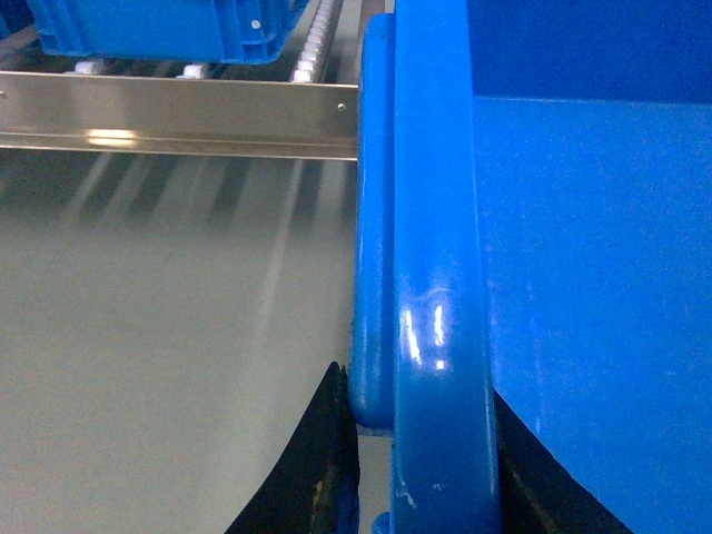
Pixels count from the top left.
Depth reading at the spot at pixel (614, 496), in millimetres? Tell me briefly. About 199 mm from the camera.
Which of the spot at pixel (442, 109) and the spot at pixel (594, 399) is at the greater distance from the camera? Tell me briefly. My answer is the spot at pixel (594, 399).
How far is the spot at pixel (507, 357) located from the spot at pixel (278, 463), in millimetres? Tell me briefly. Roughly 173 mm in a straight line.
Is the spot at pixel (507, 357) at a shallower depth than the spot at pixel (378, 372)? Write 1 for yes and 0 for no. 0
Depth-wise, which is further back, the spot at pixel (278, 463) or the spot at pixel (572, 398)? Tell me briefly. I think the spot at pixel (572, 398).
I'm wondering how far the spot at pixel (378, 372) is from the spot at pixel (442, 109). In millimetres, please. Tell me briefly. Straight line: 49 mm.
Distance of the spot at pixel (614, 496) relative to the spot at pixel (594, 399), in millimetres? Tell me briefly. 42 mm or so.
